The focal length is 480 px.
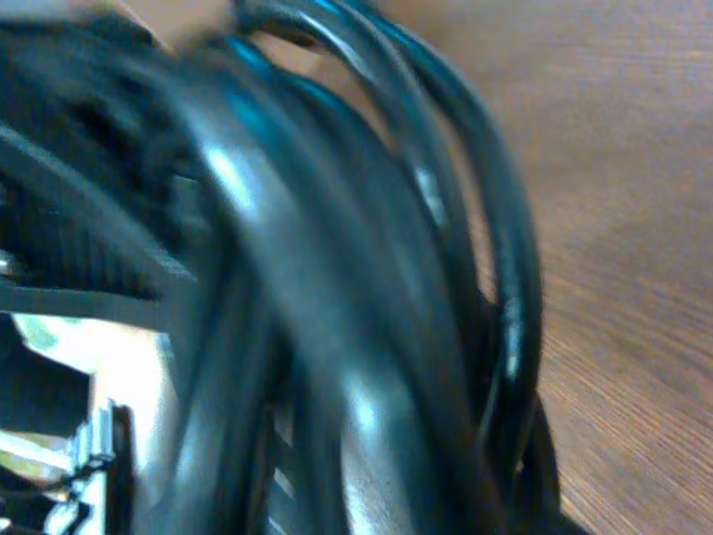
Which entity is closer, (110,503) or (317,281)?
(317,281)

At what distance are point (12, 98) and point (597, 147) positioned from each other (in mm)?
308

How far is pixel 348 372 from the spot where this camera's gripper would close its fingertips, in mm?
40

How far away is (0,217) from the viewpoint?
115 millimetres

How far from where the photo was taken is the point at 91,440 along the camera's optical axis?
0.45 m

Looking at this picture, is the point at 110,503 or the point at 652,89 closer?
the point at 652,89

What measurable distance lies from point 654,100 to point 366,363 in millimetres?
324

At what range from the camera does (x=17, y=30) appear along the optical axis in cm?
11.5

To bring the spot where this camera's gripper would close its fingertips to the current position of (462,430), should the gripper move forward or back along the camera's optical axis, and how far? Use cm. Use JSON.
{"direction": "back", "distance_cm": 3.2}

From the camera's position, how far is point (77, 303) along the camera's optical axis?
4.85 inches

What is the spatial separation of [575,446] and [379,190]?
0.620 ft

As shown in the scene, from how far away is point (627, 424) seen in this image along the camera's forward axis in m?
0.20

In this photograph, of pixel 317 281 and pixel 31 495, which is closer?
pixel 317 281

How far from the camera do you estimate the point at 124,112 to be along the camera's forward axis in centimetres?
11.1

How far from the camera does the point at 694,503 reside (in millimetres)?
173

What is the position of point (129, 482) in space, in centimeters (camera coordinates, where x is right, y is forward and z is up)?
(-18.9, 40.4, -18.0)

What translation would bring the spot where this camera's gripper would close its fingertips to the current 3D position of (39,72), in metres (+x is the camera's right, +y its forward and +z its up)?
(-0.072, 0.013, 0.078)

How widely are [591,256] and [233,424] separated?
0.24m

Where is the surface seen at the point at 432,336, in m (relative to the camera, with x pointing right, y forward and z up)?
(0.011, 0.066, -0.009)

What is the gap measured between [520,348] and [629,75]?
328 millimetres

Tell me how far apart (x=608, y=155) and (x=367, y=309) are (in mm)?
290

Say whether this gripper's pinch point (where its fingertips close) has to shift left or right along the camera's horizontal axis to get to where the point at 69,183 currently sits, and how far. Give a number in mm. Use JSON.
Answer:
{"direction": "left", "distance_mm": 62}

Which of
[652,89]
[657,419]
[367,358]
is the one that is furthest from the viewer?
[652,89]

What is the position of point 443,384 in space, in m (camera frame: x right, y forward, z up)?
(0.012, 0.064, -0.015)

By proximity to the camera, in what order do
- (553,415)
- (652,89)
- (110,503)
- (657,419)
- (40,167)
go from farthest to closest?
(110,503)
(652,89)
(553,415)
(657,419)
(40,167)

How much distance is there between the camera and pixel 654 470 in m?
0.19

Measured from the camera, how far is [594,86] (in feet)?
1.12
